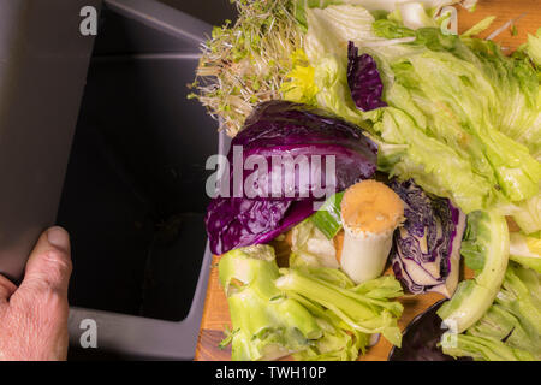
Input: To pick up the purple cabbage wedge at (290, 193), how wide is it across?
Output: 8.3 cm
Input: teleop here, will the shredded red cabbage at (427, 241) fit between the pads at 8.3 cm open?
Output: yes
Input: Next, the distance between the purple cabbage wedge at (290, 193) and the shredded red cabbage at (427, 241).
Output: 10.6 cm
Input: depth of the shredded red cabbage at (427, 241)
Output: 46.6 cm
